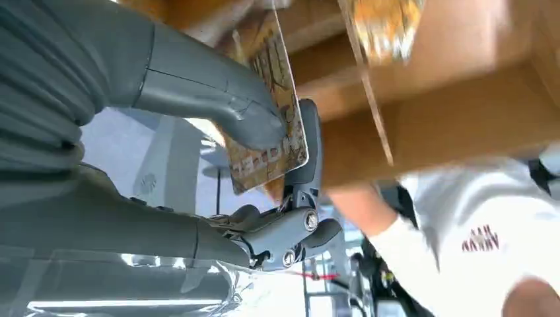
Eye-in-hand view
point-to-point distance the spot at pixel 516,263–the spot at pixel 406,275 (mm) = 247
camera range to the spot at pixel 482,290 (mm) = 678
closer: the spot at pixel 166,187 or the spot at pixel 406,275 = spot at pixel 406,275
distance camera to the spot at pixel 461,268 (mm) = 707
